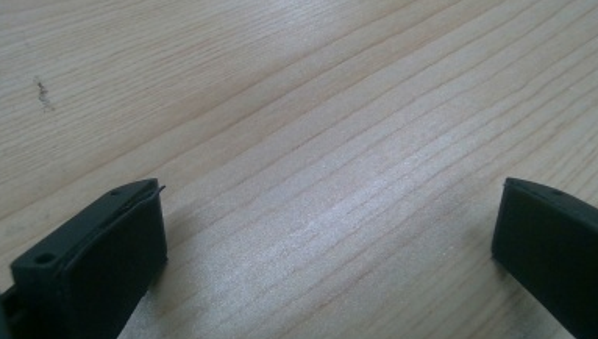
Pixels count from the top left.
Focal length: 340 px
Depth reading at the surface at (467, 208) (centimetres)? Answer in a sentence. The depth is 10.3cm.
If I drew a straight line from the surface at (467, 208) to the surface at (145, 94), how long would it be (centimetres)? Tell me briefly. Around 11.5cm, point to point.
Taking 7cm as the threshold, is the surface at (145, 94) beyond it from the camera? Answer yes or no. yes
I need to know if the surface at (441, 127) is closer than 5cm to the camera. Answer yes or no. no
